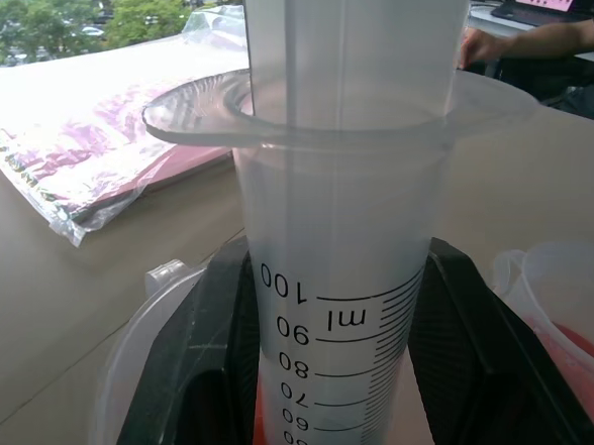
Input: What is the Euclidean distance between the surface at [221, 336] and the surface at [241, 300] (inches)?
Output: 0.3 in
Input: Is the surface at [45, 153] or the surface at [310, 363] the nearer one?
Output: The surface at [310, 363]
Input: At what distance from the camera does the syringe @ [345, 232] appear (inches)?
Output: 2.4 in
Input: Camera distance of the surface at [241, 300] (inches)?
Output: 2.7 in
